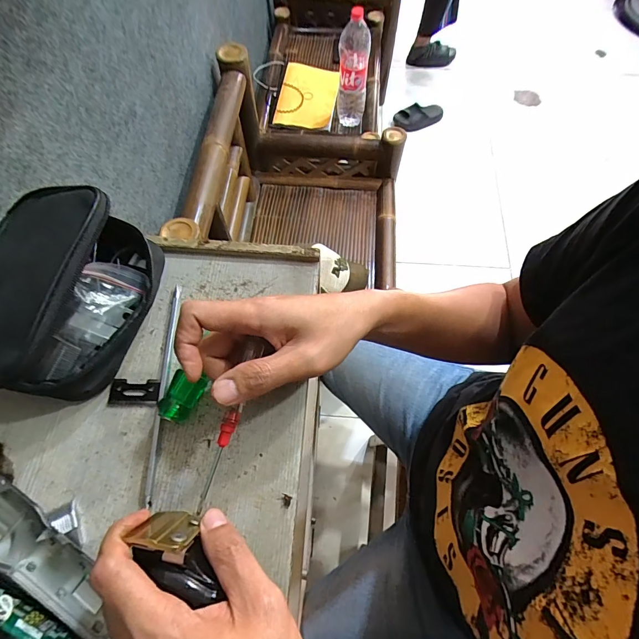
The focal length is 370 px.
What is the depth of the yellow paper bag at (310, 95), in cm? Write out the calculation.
Opposite edges: (313, 66), (299, 128)
True size ≈ 23.1 cm
Size in pixels = √((313 - 299)² + (128 - 66)²) = 64 px
Depth = focal length · true size / size in pixels = 370 · 23.1 / 64 = 133.5 cm
